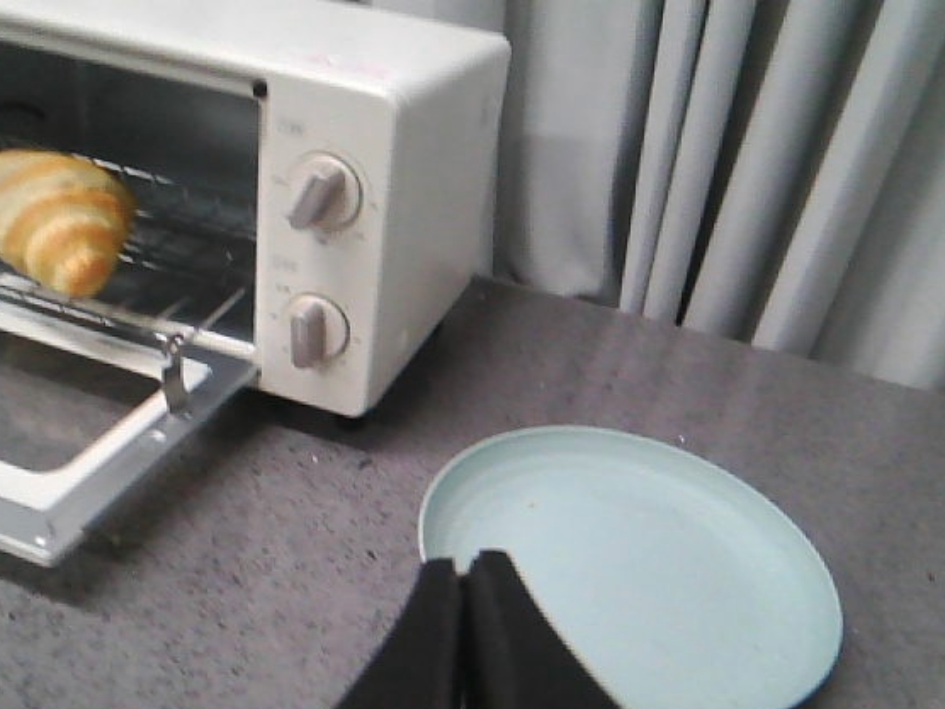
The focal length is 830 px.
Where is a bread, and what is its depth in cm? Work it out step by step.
Position in the image: (51, 213)
Edge pixels: (19, 270), (76, 156)
Size in pixels = sqrt((76 - 19)^2 + (270 - 156)^2) = 127 px
Real size ≈ 7.0 cm
Distance = focal length * real size / size in pixels = 830 * 7.0 / 127 = 45.7 cm
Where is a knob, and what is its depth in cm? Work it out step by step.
Position in the image: (316, 322)
Edge pixels: (315, 295), (321, 363)
Size in pixels = sqrt((321 - 315)^2 + (363 - 295)^2) = 68 px
Real size ≈ 3.6 cm
Distance = focal length * real size / size in pixels = 830 * 3.6 / 68 = 43.9 cm
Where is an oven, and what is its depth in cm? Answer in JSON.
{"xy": [301, 145], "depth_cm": 39.8}
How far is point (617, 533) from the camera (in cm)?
44.8
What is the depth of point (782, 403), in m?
0.61
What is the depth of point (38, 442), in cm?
44.5
